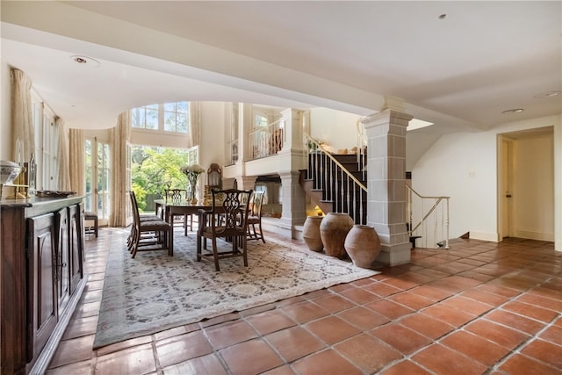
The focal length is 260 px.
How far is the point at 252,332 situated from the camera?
1.80m

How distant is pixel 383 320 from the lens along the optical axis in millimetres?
1976

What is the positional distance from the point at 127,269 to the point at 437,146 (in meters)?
6.29

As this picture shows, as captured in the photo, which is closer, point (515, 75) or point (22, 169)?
point (22, 169)

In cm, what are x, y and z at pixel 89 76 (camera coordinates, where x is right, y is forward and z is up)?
(-213, 292, 123)

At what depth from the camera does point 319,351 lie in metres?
1.59

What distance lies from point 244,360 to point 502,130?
19.1 feet

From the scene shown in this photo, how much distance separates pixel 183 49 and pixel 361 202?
123 inches

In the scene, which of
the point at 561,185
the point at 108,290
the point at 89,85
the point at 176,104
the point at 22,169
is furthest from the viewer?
the point at 176,104

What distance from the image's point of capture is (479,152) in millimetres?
5195

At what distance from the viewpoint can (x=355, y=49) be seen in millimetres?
2213

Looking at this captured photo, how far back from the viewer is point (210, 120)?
8.35m

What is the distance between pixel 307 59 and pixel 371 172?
187 centimetres

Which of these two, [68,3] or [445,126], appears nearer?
[68,3]

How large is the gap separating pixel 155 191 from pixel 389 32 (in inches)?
485

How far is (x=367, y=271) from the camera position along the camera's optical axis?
3.12 m

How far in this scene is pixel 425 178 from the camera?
241 inches

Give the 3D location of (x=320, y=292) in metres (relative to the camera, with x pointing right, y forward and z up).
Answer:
(0.38, 2.51, -1.00)

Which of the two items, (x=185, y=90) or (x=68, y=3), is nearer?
(x=68, y=3)

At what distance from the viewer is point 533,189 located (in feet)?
17.0

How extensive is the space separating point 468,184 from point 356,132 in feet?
10.1

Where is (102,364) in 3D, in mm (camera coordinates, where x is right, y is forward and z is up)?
(-997, 1468, -989)

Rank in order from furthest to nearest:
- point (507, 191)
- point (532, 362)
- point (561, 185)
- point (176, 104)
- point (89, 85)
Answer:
point (176, 104), point (507, 191), point (561, 185), point (89, 85), point (532, 362)
